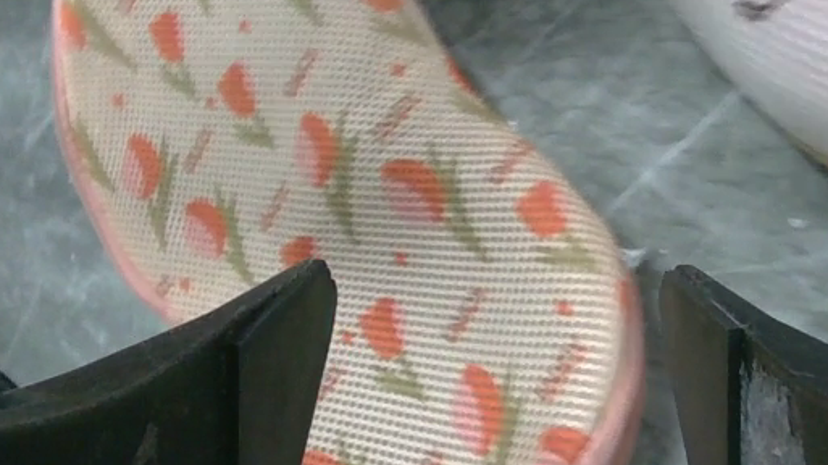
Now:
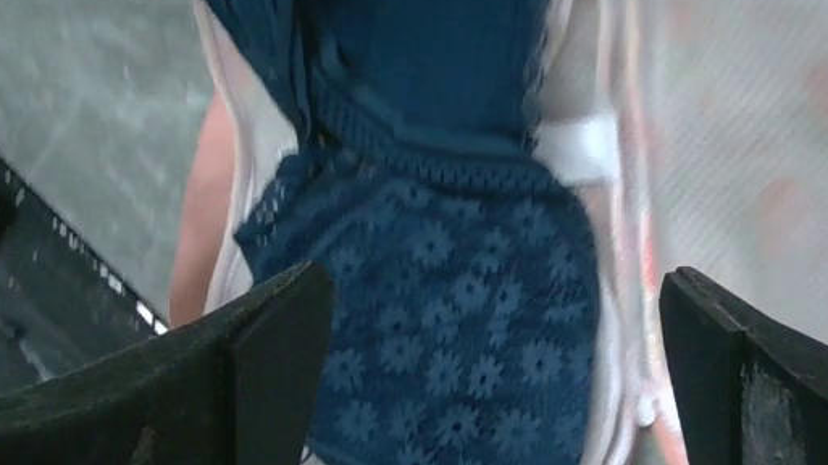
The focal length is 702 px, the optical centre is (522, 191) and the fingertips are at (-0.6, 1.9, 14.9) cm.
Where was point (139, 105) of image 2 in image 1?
[83, 281]
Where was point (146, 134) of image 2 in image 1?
[88, 304]
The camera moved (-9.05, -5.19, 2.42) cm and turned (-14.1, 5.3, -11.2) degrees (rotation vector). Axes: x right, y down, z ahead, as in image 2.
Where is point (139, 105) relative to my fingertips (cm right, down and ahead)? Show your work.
Same point in image 1: (83, 281)
Lens distortion: small
Corrected for the turn = (83, 281) rotated by (14.1, -5.3, 11.2) degrees = (-13, 7)
Parallax in x = -13 - 139 = -152 px
Pixels from centre = -13 - 522 = -535 px
Depth = (focal length * move right - pixels from centre * move ahead) / parallax = (702 * (-9.05) - (-535) * 2.42) / (-152) = (-6353.1 - (-1294.7)) / (-152) = -5058.4 / (-152) = 33.3 cm
Right of the camera = (x - centre x) * depth / focal length = (139 - 522) * 33.3 / 702 = -18.2 cm
Down from the camera = (y - centre y) * depth / focal length = (105 - 191) * 33.3 / 702 = -4.1 cm
Offset = (right, down, depth) - fingertips = (-18.2, -4.1, 33.3) - (-0.6, 1.9, 14.9) = (-17.6, -6.0, 18.4) cm
Between the fingers? no
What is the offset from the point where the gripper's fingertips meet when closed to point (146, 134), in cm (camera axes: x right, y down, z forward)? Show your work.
Same point in image 1: (88, 304)
Lens distortion: small
Corrected for the turn = (88, 304) rotated by (14.1, -5.3, 11.2) degrees = (-8, 33)
Parallax in x = -8 - 146 = -154 px
Pixels from centre = -8 - 522 = -530 px
Depth = (focal length * move right - pixels from centre * move ahead) / parallax = (702 * (-9.05) - (-530) * 2.42) / (-154) = (-6353.1 - (-1282.6)) / (-154) = -5070.5 / (-154) = 32.9 cm
Right of the camera: about -17.8 cm
Down from the camera: about -2.7 cm
Offset = (right, down, depth) - fingertips = (-17.8, -2.7, 32.9) - (-0.6, 1.9, 14.9) = (-17.2, -4.6, 18.0) cm
Between the fingers? no
